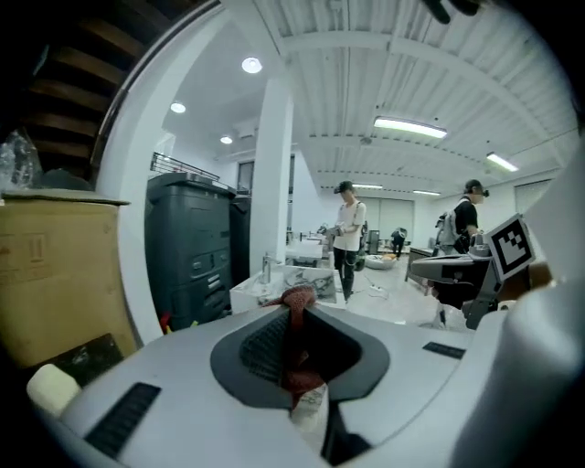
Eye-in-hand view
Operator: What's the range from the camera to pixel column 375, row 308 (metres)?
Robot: ~1.63 m
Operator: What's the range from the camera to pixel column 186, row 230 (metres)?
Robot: ~0.62 m
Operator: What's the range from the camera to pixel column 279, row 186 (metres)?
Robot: ~1.02 m
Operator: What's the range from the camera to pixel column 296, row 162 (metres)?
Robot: ~6.10 m
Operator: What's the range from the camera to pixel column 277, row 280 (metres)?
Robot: ~0.78 m
